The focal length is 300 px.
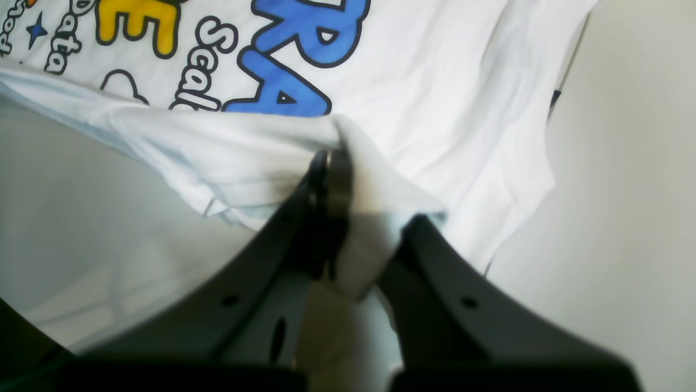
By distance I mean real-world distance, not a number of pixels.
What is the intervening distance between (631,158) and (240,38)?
26.6cm

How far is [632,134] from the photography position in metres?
0.181

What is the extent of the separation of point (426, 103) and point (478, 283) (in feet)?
0.506

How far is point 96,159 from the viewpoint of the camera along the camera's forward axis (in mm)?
226

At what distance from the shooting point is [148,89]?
0.719 ft

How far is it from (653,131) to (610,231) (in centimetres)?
6.6

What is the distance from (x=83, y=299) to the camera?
0.230 m

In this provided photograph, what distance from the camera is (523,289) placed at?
7.39 inches

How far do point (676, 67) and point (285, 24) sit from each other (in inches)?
9.79

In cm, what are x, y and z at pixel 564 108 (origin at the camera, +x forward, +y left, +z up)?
(18.5, -13.5, 5.5)

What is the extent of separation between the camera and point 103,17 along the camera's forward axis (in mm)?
225

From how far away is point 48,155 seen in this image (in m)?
0.232

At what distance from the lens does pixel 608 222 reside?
7.16 inches

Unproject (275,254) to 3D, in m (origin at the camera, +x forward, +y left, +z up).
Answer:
(0.072, 0.018, -0.014)

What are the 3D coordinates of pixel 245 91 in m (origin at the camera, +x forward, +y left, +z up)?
(0.209, 0.073, 0.073)

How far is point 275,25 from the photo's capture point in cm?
20.7

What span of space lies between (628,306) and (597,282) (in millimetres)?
23

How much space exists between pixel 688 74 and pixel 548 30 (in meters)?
0.086
